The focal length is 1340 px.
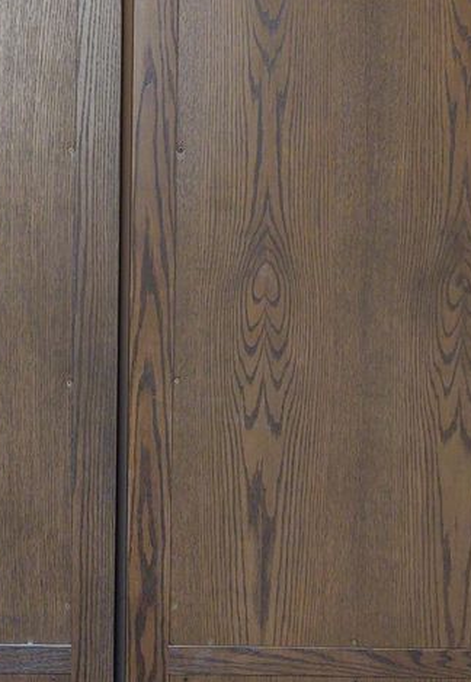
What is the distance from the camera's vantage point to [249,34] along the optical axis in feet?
6.60

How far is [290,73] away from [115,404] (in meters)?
0.54

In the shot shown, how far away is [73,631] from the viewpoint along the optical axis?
1.95 meters

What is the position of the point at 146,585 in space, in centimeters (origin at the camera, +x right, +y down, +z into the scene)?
(-13, 36, 196)

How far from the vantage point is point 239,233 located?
200 cm

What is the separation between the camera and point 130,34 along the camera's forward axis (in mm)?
2258

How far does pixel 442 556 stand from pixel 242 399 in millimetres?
380

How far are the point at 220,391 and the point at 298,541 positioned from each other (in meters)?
0.25

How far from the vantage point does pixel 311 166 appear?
2013 millimetres

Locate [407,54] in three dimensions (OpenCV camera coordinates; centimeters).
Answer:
(25, -41, 203)

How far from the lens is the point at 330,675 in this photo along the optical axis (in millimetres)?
1986

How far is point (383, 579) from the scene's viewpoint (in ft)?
6.56

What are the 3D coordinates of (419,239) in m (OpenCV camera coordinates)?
(0.27, -0.15, 2.02)

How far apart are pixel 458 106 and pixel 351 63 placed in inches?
6.7

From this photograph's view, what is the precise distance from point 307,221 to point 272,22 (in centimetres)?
29

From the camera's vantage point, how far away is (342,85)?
2.02 metres

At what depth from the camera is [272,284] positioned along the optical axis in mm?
2002

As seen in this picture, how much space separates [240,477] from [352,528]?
183 millimetres
